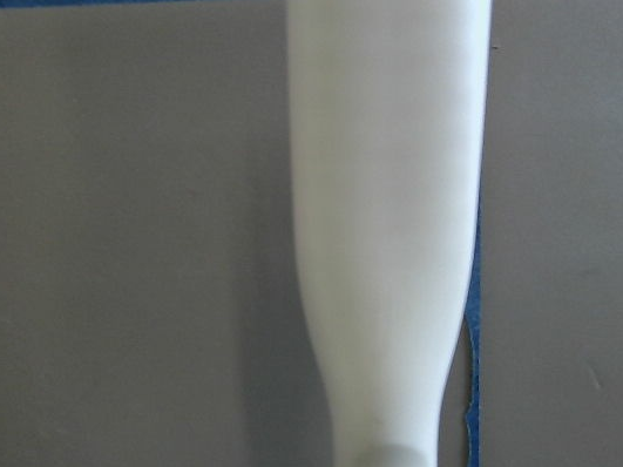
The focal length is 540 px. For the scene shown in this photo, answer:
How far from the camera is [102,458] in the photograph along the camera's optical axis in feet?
1.117

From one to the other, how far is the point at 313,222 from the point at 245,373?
217 mm

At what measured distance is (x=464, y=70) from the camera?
0.135 m

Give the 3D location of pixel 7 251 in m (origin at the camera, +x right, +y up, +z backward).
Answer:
(-0.177, -0.011, -0.322)

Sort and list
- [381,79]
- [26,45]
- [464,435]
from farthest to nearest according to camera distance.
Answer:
[464,435]
[26,45]
[381,79]

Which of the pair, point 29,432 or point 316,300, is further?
point 29,432

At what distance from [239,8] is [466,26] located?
0.654 ft

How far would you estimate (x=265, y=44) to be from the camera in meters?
0.304

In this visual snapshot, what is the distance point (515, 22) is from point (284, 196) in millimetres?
164

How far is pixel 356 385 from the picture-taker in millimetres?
137

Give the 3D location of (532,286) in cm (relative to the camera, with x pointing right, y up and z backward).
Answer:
(13.3, -3.2, -32.4)

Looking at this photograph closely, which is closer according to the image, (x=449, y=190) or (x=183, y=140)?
(x=449, y=190)

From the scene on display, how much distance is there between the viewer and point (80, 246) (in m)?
0.322

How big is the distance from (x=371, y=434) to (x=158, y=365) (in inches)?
8.83

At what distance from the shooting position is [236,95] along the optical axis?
1.012 ft

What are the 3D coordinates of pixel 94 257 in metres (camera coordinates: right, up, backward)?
(-0.127, -0.014, -0.322)

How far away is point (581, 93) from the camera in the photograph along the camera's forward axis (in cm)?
30.7

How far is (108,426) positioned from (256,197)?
0.168m

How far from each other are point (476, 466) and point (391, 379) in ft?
0.807

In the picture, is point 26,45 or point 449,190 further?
point 26,45

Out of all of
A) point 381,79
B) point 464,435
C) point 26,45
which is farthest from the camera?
point 464,435

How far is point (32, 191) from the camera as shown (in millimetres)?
317

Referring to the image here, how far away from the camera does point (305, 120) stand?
13.9 centimetres
